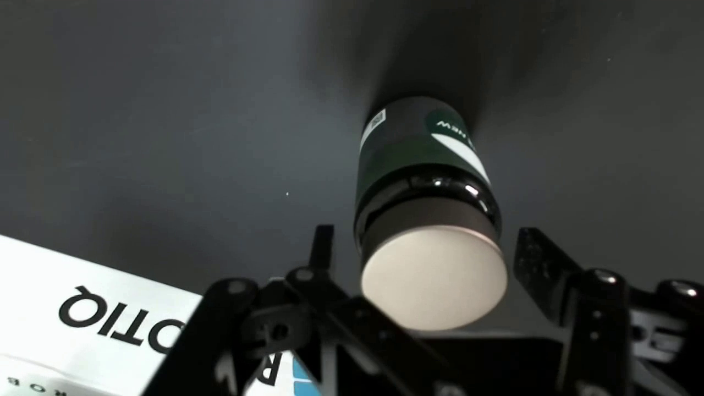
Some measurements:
Depth reading at point column 437, row 246, in centimetres?
14.1 cm
Less than 50 cm between the lens and point column 610, row 224? (yes/no)
yes
Do you have the cap in sight? (yes/no)
yes
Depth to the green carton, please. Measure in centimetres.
I can't tell, because I don't see any green carton.
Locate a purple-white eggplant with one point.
This photo doesn't show any purple-white eggplant.
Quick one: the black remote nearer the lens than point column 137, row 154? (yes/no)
I don't see any black remote in this image.
